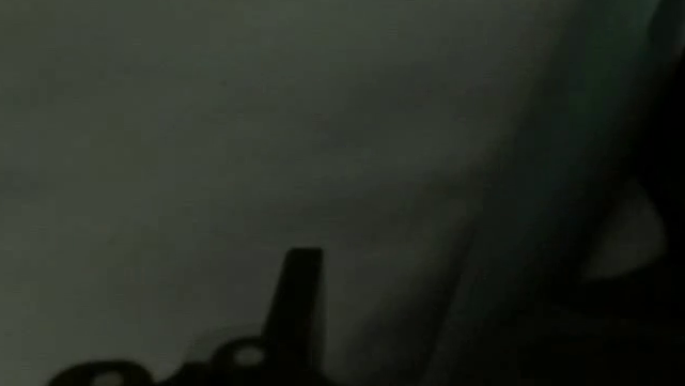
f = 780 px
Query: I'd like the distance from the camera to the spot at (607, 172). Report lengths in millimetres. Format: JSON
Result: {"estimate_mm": 168}
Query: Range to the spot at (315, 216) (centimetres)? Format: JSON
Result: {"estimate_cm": 17.1}
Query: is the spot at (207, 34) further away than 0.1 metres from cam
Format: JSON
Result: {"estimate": true}
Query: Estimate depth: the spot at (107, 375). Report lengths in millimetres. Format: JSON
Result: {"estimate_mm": 108}
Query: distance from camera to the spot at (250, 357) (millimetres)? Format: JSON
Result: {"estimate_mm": 115}
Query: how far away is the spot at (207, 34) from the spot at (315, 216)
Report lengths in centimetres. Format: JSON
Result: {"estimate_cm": 4.4}
